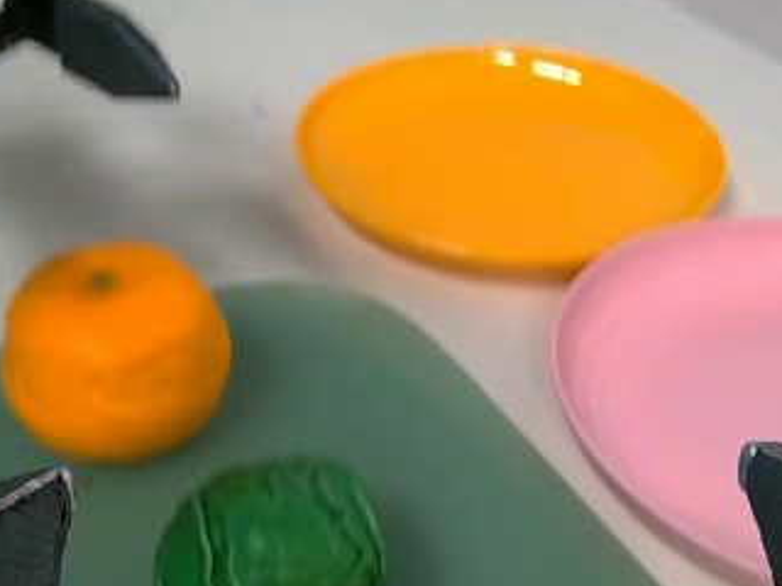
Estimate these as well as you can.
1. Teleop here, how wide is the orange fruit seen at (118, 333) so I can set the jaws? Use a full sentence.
To grasp the orange fruit seen at (118, 333), the gripper must open about 0.068 m.
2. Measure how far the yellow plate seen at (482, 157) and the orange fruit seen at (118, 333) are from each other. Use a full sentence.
In the real scene, the yellow plate seen at (482, 157) and the orange fruit seen at (118, 333) are separated by 0.254 m, point to point.
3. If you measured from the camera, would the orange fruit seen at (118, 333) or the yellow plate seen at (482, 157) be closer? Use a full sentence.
Of the orange fruit seen at (118, 333) and the yellow plate seen at (482, 157), the lower depth value goes to the orange fruit.
